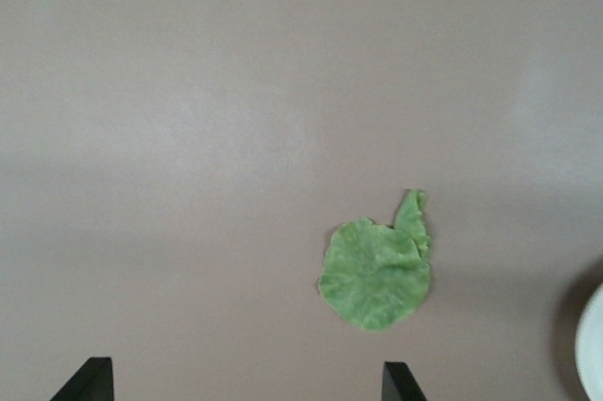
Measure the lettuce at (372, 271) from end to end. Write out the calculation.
Physical size ≈ 12.2 cm
Edge pixels: (323, 296), (431, 243)
Apparent size = √((431 − 323)² + (296 − 243)²) = 120 px
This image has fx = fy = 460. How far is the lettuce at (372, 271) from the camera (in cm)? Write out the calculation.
Distance from the camera = focal length × physical size / apparent size = 460 × 12.2 / 120 = 46.8 cm
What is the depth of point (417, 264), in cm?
45.4
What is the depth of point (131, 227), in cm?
51.3
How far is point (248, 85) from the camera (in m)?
0.475
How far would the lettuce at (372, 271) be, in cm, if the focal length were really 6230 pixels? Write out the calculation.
Distance from the camera = focal length × physical size / apparent size = 6230 × 12.2 / 120 = 633.4 cm
